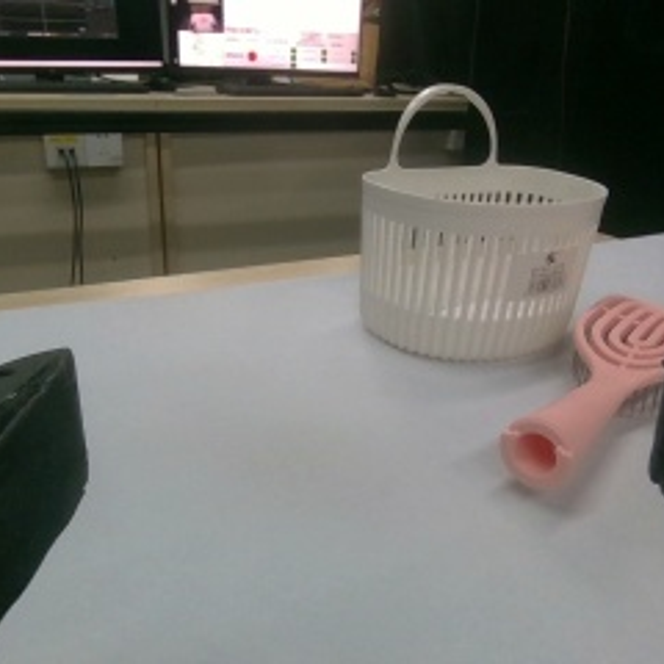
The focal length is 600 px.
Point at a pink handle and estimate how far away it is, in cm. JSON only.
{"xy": [546, 441], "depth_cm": 26.0}
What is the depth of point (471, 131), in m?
1.61
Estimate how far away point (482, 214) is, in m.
0.32
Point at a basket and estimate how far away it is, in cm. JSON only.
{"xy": [477, 231], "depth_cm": 32.9}
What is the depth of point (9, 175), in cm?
132.2
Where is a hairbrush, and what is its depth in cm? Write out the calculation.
Position in the image: (626, 336)
Edges: (576, 342), (638, 413)
Size in pixels = √((638 − 576)² + (413 − 342)²) = 94 px
True size ≈ 4.9 cm
Depth = focal length × true size ÷ size in pixels = 600 × 4.9 ÷ 94 = 31.3 cm
